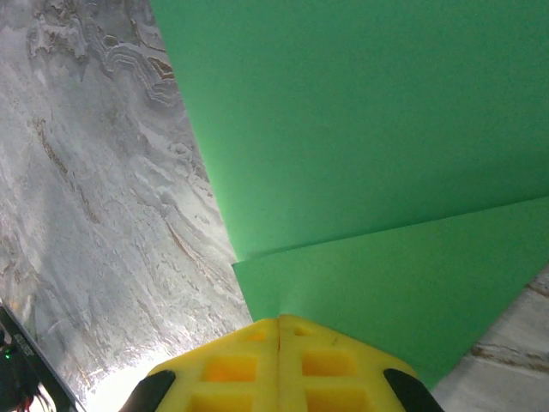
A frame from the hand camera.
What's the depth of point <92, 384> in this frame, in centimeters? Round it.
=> Somewhere near 25 centimeters.
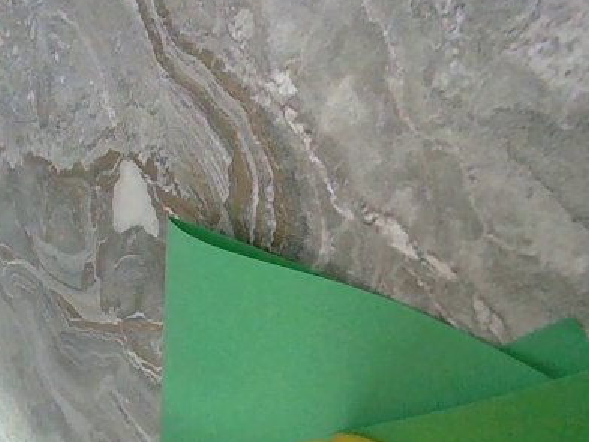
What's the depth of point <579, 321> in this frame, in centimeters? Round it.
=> Somewhere near 7 centimeters.
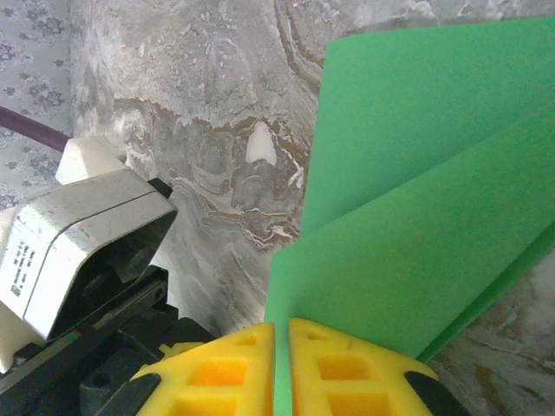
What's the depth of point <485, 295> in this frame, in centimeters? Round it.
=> Somewhere near 7 centimeters.
